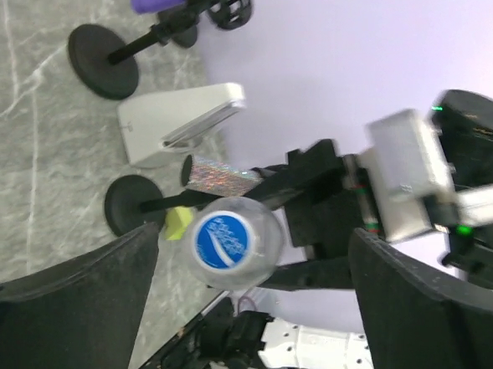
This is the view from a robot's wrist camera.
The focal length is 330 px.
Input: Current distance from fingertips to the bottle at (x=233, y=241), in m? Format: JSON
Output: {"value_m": 0.010}
